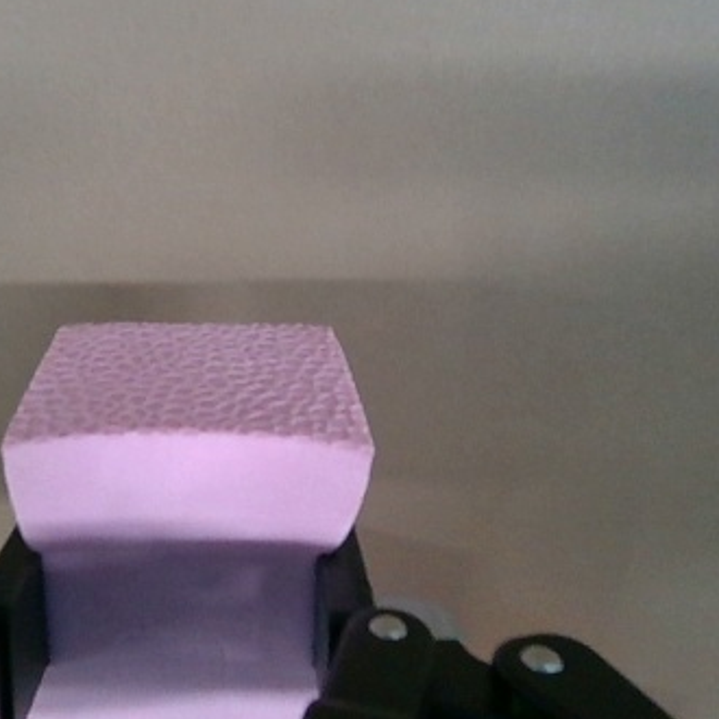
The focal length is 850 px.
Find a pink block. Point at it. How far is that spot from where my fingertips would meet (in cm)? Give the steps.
Where the fingertips would meet: pixel (186, 581), depth ≈ 16.4 cm
Pink block: pixel (186, 460), depth ≈ 13.8 cm
Forward = object depth − fingertip depth = 13.8 − 16.4 = -2.6 cm
Right of the fingertips ≈ 0.2 cm
Down from the fingertips ≈ -3.0 cm
Total distance = √(forward² + right² + down²) = √((-2.6)² + 0.2² + (-3.0)²) = 4.0 cm
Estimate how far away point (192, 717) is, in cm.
15.1
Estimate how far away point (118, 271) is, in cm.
25.0
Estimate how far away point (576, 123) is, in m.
0.243
